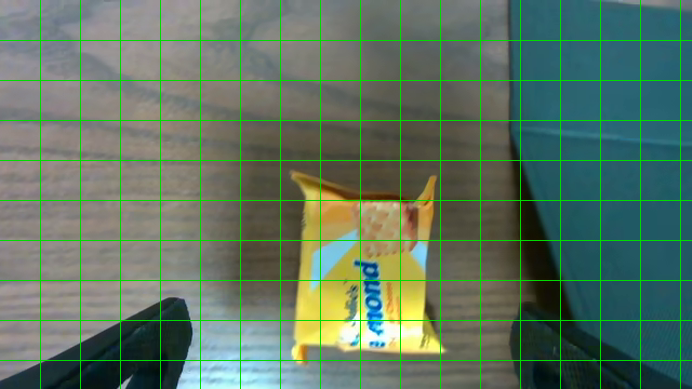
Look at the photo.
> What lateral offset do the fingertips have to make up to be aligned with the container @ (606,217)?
112 mm right.
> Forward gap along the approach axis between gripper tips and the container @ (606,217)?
About 60 mm.
